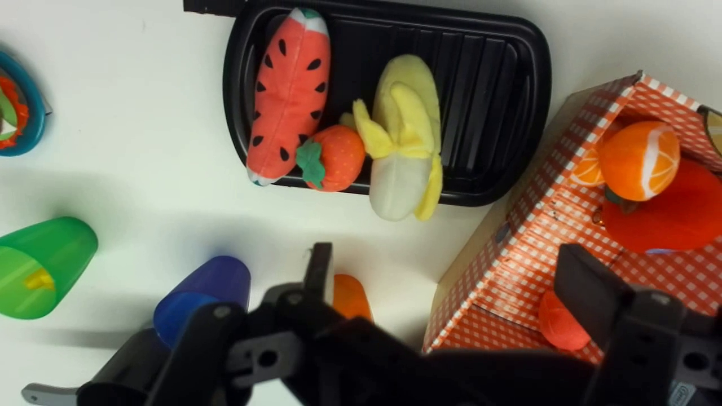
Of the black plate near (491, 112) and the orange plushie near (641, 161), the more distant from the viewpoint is the black plate.
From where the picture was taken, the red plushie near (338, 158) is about 30.6 cm away.
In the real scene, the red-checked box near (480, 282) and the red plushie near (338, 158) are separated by 14.4 cm, point to point.
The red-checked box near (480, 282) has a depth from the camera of 31.7 cm.
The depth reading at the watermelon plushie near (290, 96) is 30.9 cm.
